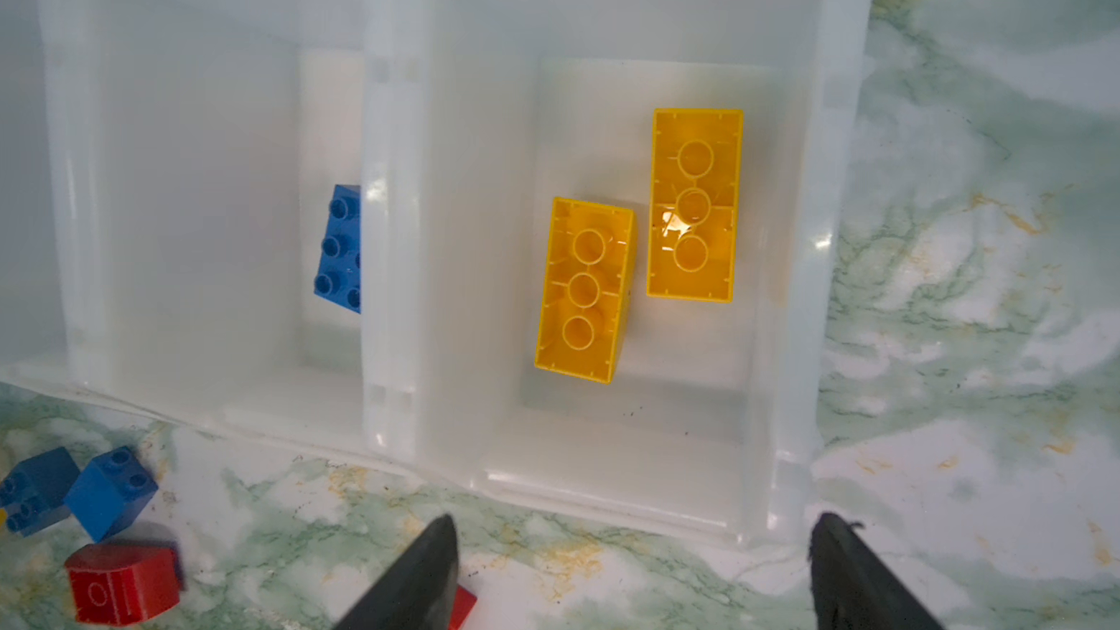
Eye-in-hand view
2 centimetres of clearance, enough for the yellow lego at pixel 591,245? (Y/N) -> N
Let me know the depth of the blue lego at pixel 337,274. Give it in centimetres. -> 20.9 centimetres
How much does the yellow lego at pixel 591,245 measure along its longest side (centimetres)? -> 6.3 centimetres
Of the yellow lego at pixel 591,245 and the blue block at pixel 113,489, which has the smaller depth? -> The yellow lego
